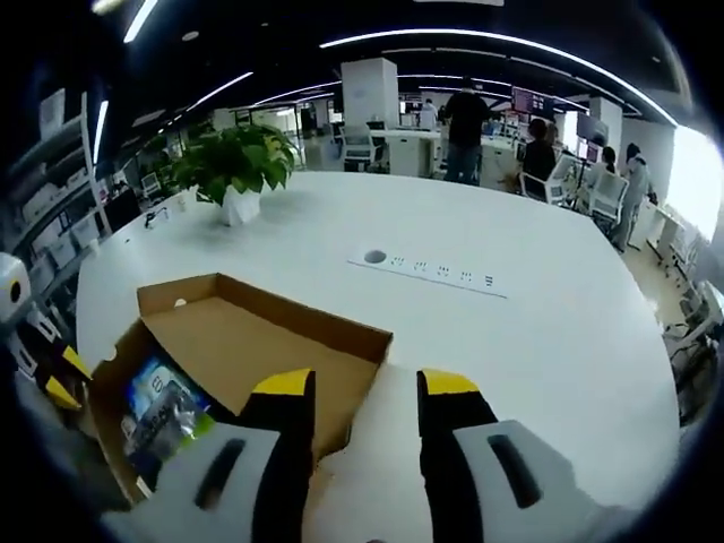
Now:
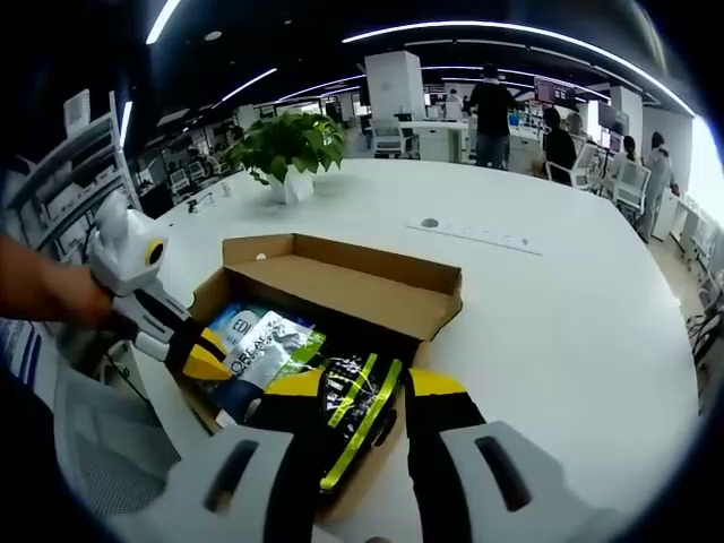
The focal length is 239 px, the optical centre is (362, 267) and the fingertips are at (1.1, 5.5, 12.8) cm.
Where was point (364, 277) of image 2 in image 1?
[287, 336]
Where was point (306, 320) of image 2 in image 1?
[202, 397]
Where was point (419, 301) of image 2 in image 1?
[342, 372]
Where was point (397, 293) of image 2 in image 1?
[320, 360]
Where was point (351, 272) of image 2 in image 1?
[274, 327]
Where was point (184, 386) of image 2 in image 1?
[109, 444]
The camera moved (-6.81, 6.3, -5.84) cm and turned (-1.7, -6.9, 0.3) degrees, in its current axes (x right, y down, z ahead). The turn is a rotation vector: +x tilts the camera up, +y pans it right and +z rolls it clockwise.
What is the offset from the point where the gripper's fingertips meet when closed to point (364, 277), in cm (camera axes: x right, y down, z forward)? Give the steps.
Match in image 1: (287, 336)
Lens distortion: too large to triangulate
Depth by eye ≈ 34.3 cm
Right of the camera = (x − centre x) × depth / focal length = (364 − 362) × 34.3 / 239 = 0.3 cm
Down from the camera = (y − centre y) × depth / focal length = (277 − 267) × 34.3 / 239 = 1.4 cm
Offset = (right, down, depth) − fingertips = (0.3, 1.4, 34.3) − (1.1, 5.5, 12.8) = (-0.8, -4.1, 21.5) cm
Between the fingers? no
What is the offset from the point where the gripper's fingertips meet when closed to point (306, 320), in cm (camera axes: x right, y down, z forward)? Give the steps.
Match in image 1: (202, 397)
Lens distortion: too large to triangulate
Depth by eye ≈ 24.1 cm
Right of the camera ≈ -5.9 cm
Down from the camera ≈ 5.6 cm
Offset = (right, down, depth) − fingertips = (-5.9, 5.6, 24.1) − (1.1, 5.5, 12.8) = (-7.0, 0.1, 11.3) cm
Between the fingers? no
